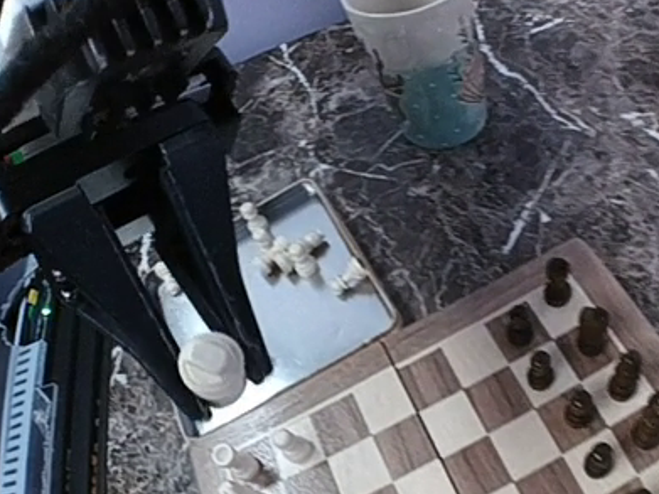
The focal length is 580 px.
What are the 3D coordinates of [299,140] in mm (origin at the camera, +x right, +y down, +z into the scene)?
(-28, -98, 527)

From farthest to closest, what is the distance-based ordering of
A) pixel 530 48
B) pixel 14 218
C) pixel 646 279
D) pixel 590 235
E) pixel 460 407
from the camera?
pixel 530 48 > pixel 590 235 > pixel 646 279 > pixel 460 407 > pixel 14 218

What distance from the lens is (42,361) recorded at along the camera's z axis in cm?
47.5

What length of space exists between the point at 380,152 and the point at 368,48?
4.21 inches

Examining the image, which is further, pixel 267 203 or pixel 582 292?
pixel 267 203

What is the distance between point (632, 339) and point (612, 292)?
33 mm

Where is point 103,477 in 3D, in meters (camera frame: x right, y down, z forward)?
(-0.171, 0.171, 0.388)

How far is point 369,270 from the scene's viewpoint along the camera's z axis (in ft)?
1.32

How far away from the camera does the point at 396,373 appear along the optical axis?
332 millimetres

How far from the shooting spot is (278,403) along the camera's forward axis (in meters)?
0.35

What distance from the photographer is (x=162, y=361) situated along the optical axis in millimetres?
165

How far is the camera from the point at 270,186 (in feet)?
1.65

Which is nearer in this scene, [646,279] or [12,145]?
[12,145]

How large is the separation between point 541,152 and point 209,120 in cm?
32.0

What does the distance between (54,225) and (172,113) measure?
0.168 feet

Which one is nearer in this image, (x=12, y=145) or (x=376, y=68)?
(x=12, y=145)

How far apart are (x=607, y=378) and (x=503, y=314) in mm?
74

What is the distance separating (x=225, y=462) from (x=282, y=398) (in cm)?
5.7

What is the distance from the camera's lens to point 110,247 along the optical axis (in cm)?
15.9

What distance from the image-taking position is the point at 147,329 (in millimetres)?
163

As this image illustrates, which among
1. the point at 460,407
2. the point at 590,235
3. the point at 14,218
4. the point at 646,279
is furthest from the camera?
the point at 590,235

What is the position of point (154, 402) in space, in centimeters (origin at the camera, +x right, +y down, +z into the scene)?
(-13.3, 11.5, 41.1)

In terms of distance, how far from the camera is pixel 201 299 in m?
0.20
